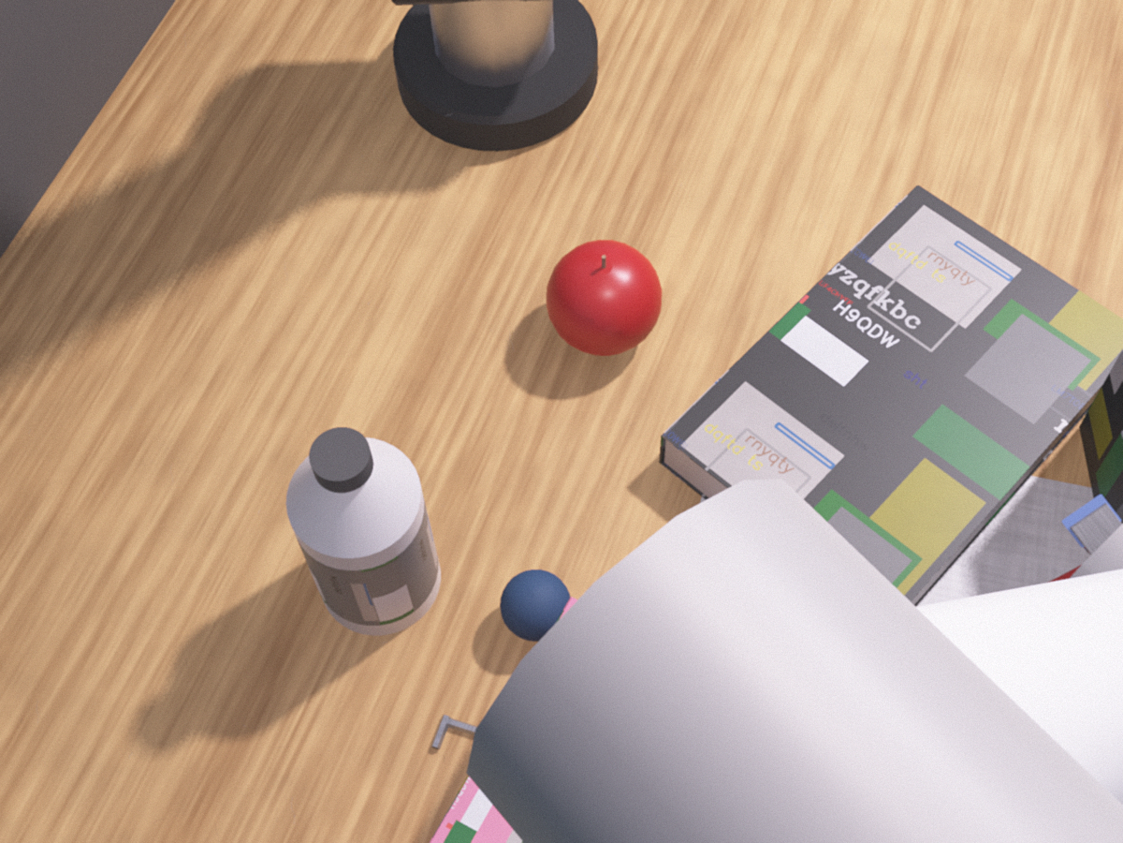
[request] what is distance of the bottle near <364, 532> to the camera
Round it.
[reply] 75 cm
[request] Report the depth value at the point at <1042, 329>. Round it.
[reply] 89 cm
[request] In this picture, how far from the camera is the book near <907, 391>? Round it.
[reply] 88 cm
[request] in the picture how much farther away the point at <1099, 66> is than the point at <635, 609>
Round it.
[reply] 72 cm
[request] Quick one: the ball near <532, 603> nearer the lens than the point at <851, 45>? True or false?
[reply] true
[request] Give the depth of the point at <128, 711> relative to the camera. Round it.
[reply] 83 cm
